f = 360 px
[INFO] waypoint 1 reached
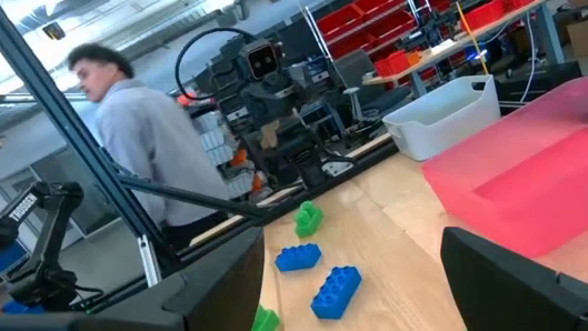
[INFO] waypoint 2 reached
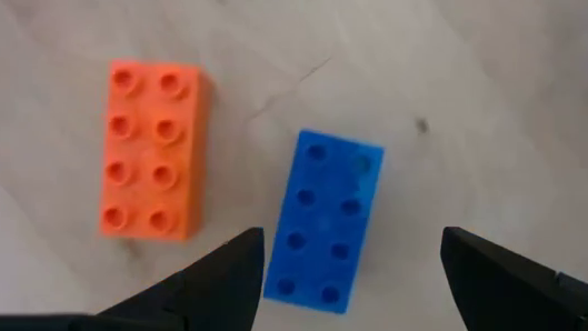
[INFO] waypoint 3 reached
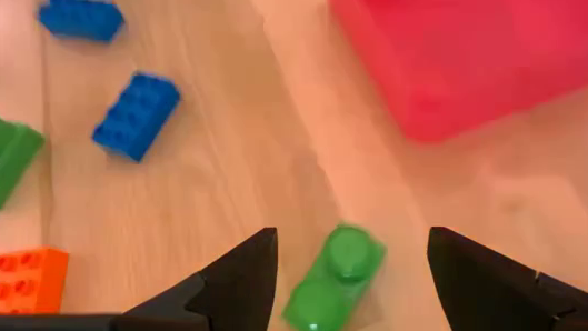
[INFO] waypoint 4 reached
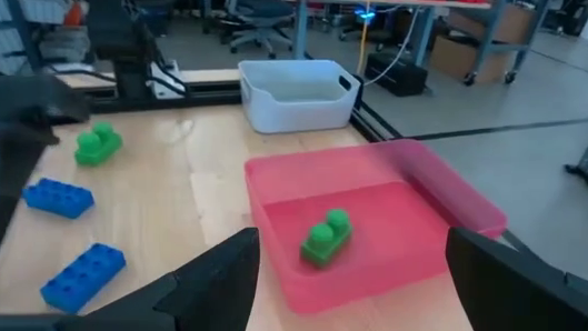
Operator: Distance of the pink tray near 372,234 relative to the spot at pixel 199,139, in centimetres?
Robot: 30.2 cm
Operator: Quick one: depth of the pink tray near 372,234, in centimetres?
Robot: 41.9 cm
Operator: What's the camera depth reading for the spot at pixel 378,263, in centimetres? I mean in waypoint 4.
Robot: 30.2 cm
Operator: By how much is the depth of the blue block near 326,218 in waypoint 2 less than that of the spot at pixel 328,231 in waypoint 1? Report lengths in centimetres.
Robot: 44.8 cm
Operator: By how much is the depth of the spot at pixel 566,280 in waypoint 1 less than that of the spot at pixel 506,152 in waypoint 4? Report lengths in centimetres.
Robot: 215.8 cm
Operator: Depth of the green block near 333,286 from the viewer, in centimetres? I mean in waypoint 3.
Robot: 17.0 cm
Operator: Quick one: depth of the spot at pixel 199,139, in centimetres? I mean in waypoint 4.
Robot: 56.3 cm
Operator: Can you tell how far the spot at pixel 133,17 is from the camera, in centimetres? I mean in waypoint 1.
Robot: 406.8 cm
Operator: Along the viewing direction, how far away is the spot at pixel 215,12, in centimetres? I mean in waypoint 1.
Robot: 414.1 cm
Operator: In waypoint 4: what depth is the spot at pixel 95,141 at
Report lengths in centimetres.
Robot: 48.1 cm
